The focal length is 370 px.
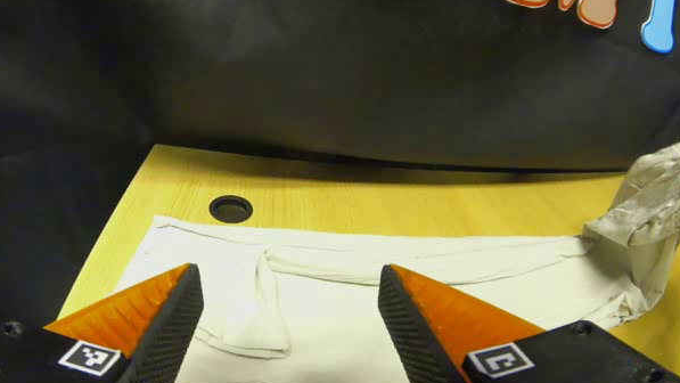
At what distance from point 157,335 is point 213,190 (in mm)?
235

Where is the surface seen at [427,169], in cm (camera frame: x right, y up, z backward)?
(10.0, 2.6, -40.9)

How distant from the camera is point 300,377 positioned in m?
0.21

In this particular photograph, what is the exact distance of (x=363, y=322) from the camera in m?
0.25

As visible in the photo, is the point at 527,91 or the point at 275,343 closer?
the point at 275,343

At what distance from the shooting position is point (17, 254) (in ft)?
0.89

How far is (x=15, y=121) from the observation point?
0.727 feet

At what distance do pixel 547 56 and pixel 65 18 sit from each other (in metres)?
0.41

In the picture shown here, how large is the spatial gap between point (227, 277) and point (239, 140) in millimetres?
148

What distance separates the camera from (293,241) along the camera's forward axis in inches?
10.96

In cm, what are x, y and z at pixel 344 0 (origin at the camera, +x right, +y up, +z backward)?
(0.6, 14.2, -21.0)

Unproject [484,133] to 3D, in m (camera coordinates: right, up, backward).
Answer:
(0.148, 0.059, -0.346)

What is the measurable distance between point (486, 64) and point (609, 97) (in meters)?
0.21

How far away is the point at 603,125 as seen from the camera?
1.226 feet

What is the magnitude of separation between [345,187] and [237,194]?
105 millimetres

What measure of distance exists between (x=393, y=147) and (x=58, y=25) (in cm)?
32.5

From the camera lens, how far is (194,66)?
24.8cm

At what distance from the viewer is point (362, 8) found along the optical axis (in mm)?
217

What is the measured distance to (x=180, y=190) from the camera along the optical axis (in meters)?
0.30

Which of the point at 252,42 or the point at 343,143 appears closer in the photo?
the point at 252,42
